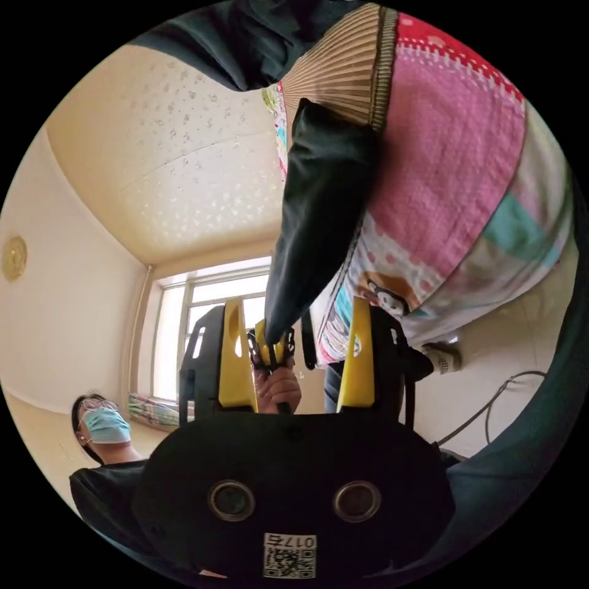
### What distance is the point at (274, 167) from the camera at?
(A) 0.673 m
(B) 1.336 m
(B) 1.336 m

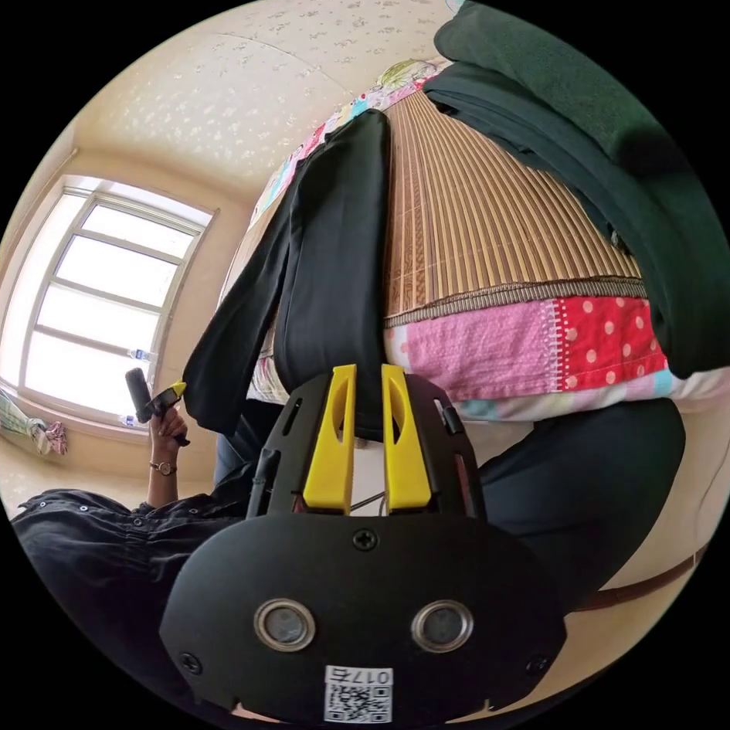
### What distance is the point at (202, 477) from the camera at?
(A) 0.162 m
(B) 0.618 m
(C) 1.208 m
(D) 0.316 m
(C) 1.208 m

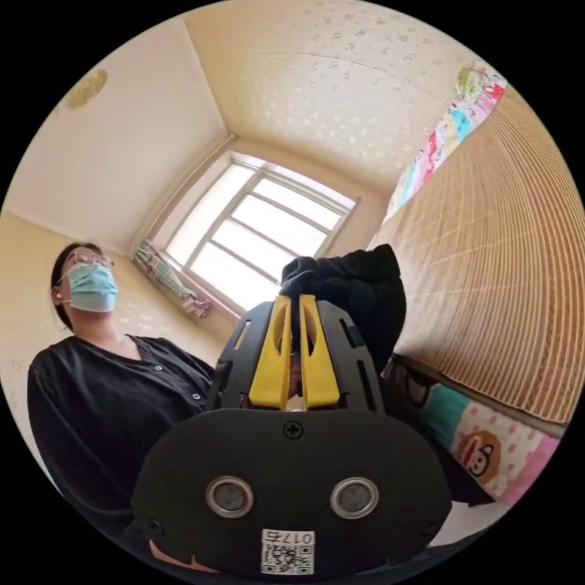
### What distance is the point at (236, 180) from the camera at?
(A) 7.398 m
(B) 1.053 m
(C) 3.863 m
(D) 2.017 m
(D) 2.017 m

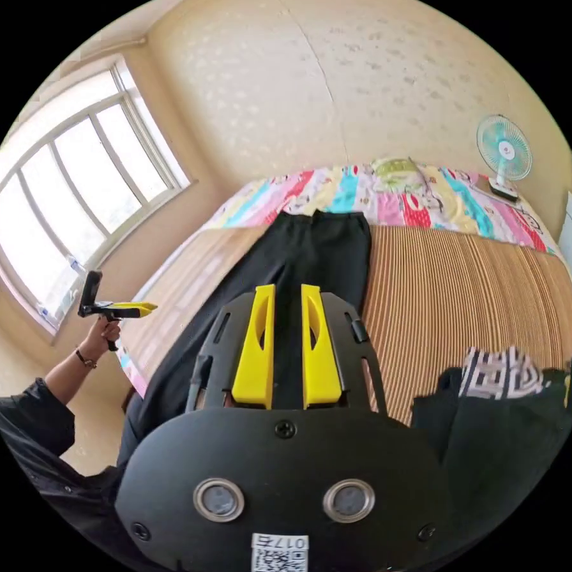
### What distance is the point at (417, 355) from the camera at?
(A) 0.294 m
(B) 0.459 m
(A) 0.294 m

